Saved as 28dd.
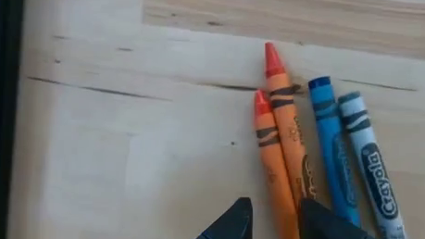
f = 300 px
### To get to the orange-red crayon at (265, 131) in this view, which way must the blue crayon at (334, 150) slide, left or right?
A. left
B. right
A. left

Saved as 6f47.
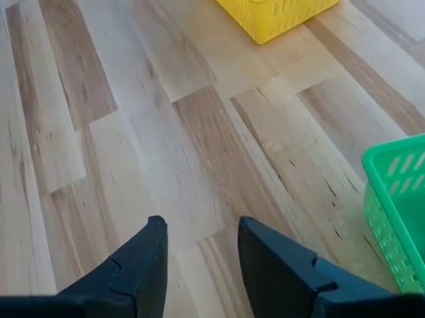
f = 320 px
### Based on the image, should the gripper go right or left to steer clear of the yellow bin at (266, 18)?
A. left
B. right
A. left

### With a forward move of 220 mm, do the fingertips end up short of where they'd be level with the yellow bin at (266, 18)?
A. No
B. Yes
A. No

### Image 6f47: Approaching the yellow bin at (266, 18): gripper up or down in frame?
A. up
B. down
A. up

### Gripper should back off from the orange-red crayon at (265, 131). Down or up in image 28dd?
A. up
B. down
B. down

